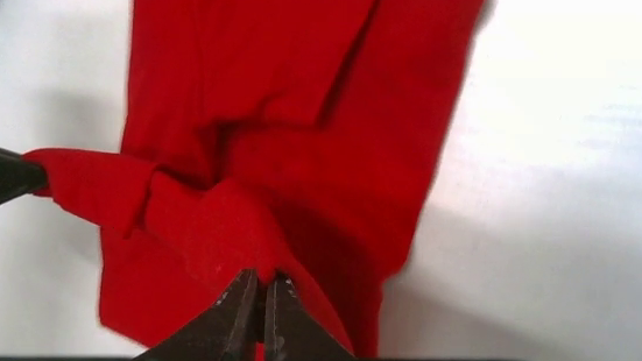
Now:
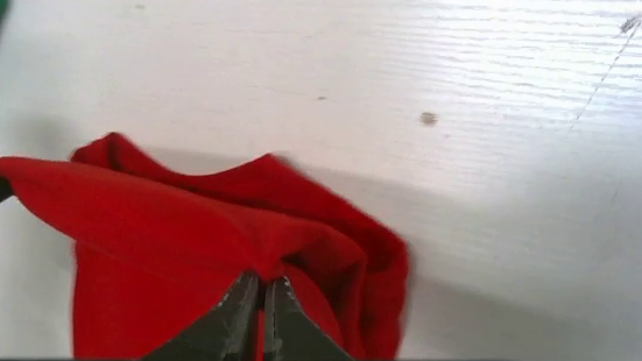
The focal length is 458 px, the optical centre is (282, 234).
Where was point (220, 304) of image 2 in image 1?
on the gripper
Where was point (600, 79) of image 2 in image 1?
out of view
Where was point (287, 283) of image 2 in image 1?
on the gripper
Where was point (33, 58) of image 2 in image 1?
out of view
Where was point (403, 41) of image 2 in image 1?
out of view
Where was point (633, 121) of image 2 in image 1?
out of view
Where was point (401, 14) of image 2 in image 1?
out of view
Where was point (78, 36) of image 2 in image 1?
out of view
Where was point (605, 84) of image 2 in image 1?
out of view
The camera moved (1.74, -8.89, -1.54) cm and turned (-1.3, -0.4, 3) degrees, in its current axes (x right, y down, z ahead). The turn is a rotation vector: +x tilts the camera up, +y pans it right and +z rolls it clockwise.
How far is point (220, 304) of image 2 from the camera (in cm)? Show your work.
Same point in image 1: it moves with the camera, so can't triangulate
Depth ≈ 11.3 cm
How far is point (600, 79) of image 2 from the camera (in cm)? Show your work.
Same point in image 1: out of view, so can't triangulate
Depth ≈ 16.1 cm
